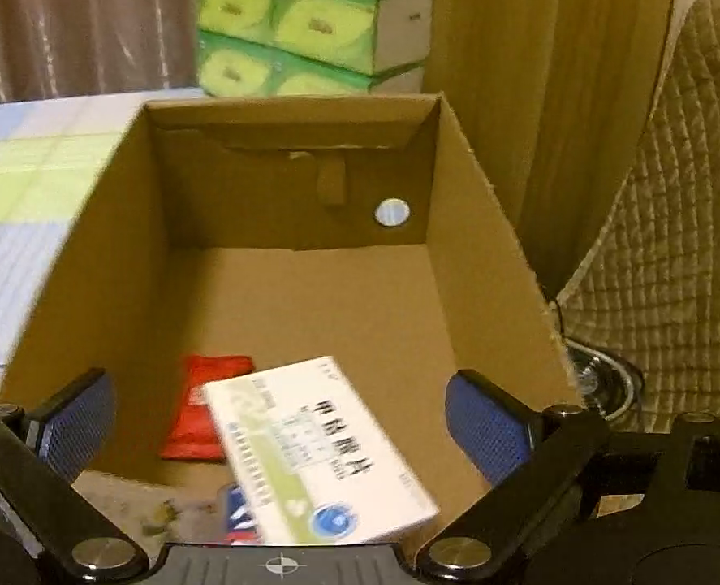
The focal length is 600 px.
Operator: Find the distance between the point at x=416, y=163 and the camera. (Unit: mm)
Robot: 423 millimeters
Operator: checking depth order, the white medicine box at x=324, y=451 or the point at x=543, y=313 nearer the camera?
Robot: the point at x=543, y=313
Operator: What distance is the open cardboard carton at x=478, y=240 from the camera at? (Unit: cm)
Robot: 32.4 centimeters
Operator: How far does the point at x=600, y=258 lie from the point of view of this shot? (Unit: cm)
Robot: 85.1 centimeters
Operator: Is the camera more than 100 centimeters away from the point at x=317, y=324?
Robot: no
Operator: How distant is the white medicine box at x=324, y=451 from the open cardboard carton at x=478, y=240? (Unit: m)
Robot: 0.138 meters
